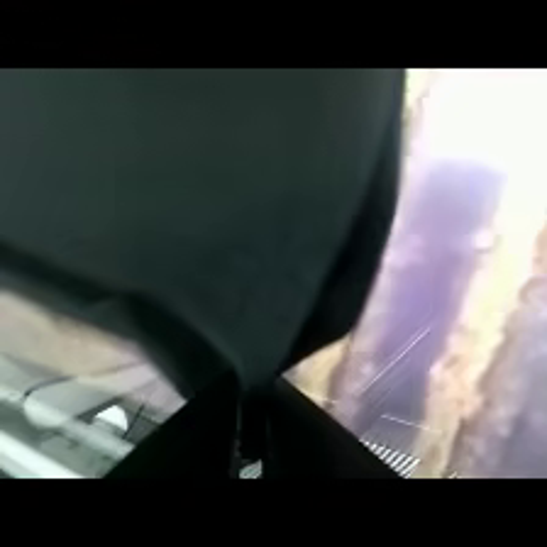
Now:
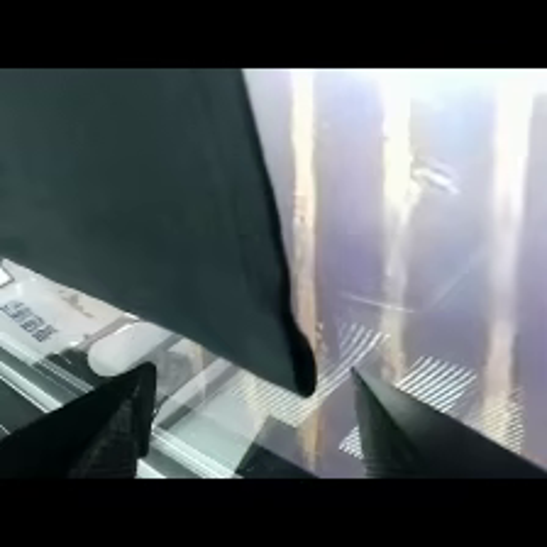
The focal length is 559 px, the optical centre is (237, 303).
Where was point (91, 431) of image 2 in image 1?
on the gripper
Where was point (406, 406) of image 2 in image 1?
on the gripper
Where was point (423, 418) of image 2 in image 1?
on the gripper
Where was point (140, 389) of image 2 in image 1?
on the gripper
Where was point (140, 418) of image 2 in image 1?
on the gripper
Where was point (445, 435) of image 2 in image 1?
on the gripper
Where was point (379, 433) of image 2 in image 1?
on the gripper
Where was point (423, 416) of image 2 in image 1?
on the gripper
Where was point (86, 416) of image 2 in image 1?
on the gripper
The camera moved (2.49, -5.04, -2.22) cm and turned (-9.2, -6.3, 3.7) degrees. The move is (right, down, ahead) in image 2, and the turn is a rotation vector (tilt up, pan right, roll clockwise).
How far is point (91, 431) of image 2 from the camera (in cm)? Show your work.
Match in image 1: it moves with the camera, so can't triangulate
Estimated depth ~ 11.6 cm
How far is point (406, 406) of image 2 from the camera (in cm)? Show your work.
Match in image 1: it moves with the camera, so can't triangulate
Estimated depth ~ 13.5 cm
